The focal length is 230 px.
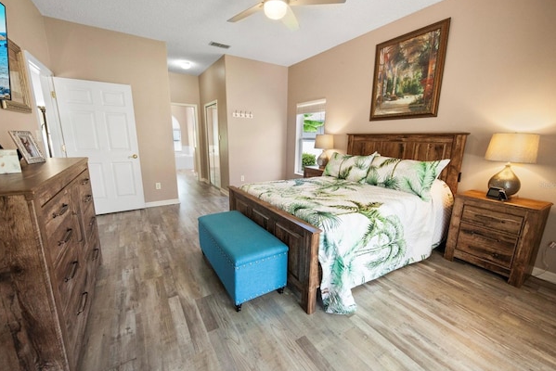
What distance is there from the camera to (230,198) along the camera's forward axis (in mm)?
2786

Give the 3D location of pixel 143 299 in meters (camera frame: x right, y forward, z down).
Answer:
(-1.08, 1.82, 0.91)

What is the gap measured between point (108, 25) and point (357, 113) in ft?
12.7

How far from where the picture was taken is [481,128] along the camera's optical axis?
241cm

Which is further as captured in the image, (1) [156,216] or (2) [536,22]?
(1) [156,216]

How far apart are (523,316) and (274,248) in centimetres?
190

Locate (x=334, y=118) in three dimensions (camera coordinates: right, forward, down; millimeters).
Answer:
(1002, 4031, -1192)

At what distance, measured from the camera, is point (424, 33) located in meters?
2.72

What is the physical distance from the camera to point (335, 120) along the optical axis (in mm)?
4020

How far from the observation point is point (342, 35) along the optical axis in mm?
3439

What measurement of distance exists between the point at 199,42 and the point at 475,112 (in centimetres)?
396

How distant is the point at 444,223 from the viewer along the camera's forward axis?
8.40ft

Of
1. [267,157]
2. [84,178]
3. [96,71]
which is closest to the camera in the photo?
[84,178]

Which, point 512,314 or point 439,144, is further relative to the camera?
point 439,144

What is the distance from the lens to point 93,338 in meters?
1.46

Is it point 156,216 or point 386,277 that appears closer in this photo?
point 386,277

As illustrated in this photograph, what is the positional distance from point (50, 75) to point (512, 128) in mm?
5481

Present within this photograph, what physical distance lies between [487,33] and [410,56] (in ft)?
2.44

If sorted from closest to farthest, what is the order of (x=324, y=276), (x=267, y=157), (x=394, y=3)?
(x=324, y=276) → (x=394, y=3) → (x=267, y=157)

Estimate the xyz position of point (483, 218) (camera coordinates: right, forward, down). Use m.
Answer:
(1.94, 2.15, 0.31)

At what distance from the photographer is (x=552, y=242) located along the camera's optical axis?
6.74 ft

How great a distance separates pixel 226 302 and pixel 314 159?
11.8ft

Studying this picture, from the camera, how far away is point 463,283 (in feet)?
6.73
